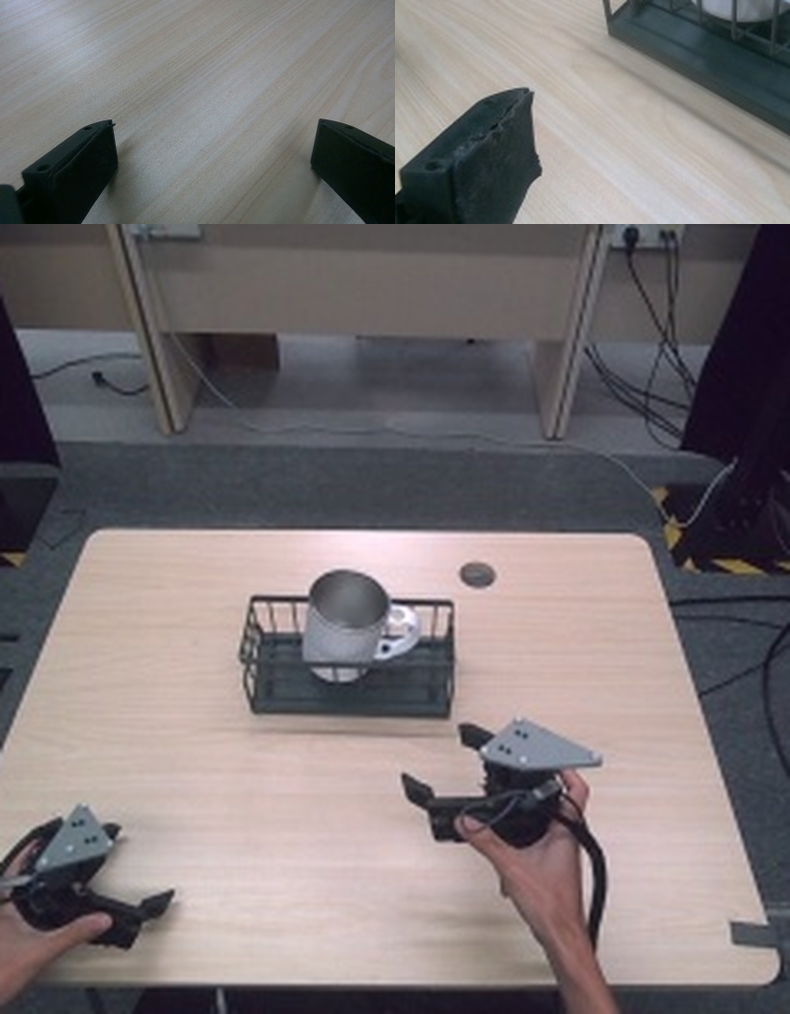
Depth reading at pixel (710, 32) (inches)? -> Around 11.2 in.
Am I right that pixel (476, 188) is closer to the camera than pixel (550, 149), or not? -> Yes.
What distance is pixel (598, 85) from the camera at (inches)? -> Around 11.9 in.
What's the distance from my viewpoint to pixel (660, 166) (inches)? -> Around 9.3 in.
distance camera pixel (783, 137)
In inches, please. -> Around 9.2 in.
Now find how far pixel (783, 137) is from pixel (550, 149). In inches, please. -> Around 5.8 in.
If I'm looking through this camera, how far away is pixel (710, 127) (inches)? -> Around 9.9 in.
